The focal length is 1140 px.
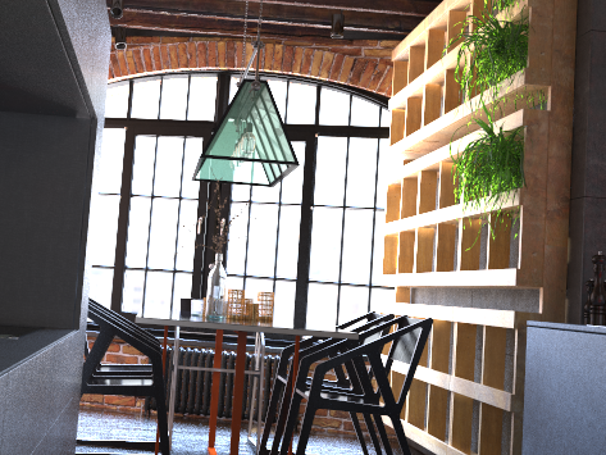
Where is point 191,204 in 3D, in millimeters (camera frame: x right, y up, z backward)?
(-4426, 914, -44961)

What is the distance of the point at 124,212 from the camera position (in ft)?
26.5

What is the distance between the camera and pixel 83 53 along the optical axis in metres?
3.00

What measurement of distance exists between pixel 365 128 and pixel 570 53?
10.3 feet

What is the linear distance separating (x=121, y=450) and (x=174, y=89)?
1571 inches

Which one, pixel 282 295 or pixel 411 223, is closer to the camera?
pixel 411 223

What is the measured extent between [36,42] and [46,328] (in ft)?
4.17

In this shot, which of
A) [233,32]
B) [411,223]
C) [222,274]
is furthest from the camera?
[233,32]

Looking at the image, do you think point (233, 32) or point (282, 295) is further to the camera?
point (282, 295)

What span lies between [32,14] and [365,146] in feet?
142

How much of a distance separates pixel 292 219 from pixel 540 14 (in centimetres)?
4060

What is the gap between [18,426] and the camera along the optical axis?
2183 mm

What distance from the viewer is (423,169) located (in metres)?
6.55

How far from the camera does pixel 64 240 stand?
3819 mm

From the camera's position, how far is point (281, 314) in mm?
45113

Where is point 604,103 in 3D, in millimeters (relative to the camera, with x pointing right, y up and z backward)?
(1195, 498, -4619)

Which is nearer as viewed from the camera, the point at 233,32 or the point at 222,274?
the point at 222,274

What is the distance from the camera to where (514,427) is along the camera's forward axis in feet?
15.3

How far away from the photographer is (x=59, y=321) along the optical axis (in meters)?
3.80

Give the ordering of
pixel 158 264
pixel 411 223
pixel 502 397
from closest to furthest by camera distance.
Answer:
pixel 502 397
pixel 411 223
pixel 158 264

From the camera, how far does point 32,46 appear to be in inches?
106

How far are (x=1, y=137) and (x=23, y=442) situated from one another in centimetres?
174

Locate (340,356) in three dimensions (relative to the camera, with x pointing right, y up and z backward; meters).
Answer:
(0.16, -0.55, -4.95)
